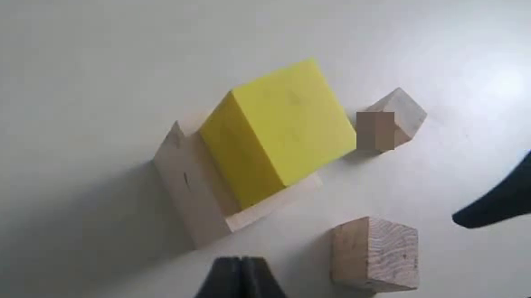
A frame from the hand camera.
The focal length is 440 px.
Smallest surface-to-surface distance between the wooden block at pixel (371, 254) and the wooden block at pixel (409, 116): 0.087 m
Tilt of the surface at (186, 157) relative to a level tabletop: 89 degrees
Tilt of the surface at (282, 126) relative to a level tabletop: 0 degrees
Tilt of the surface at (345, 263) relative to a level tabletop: 88 degrees
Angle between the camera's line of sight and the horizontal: 57 degrees
